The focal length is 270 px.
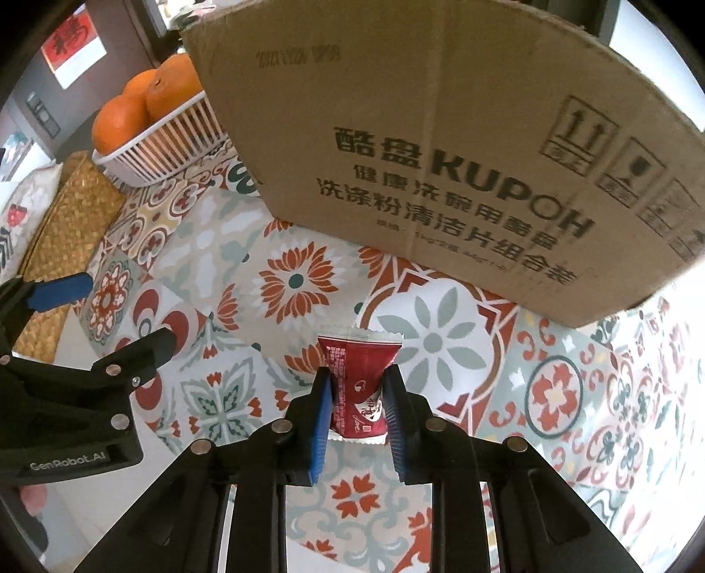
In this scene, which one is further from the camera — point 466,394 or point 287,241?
point 287,241

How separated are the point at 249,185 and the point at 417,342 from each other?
18.7 cm

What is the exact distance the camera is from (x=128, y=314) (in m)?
0.175

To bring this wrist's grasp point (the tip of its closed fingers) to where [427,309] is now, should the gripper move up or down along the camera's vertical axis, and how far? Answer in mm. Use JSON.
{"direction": "up", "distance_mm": 33}

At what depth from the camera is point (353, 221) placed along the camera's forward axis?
148 millimetres

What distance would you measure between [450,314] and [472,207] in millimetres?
75

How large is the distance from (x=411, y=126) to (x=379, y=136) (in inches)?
0.55

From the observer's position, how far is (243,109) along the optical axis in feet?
0.287

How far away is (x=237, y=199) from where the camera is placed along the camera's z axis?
0.663 ft

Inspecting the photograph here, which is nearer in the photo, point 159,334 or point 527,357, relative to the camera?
point 159,334

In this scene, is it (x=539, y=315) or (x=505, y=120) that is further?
(x=539, y=315)

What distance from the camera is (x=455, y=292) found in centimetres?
15.9

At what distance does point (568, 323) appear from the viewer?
135mm

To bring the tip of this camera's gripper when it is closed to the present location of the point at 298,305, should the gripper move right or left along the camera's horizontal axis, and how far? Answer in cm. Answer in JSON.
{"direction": "left", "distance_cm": 3.7}

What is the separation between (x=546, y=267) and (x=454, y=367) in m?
0.074

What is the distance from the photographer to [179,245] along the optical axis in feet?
0.631

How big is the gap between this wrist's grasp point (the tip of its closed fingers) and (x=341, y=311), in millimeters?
46

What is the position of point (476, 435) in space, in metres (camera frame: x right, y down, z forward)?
(0.068, 0.074, 0.130)

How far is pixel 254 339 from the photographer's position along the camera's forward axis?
15.9cm

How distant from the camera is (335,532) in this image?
0.379 feet

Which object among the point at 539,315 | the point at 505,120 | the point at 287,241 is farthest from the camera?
the point at 287,241

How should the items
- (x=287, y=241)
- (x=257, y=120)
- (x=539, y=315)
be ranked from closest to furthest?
(x=257, y=120) < (x=539, y=315) < (x=287, y=241)

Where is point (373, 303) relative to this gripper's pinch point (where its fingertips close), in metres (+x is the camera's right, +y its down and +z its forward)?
(0.009, -0.037, 0.031)

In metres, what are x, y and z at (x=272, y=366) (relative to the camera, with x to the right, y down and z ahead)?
(-0.050, 0.037, 0.153)

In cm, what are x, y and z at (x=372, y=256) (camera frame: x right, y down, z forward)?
(1.0, -3.0, 17.2)

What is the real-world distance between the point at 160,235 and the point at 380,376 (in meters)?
0.234

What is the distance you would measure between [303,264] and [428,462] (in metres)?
0.142
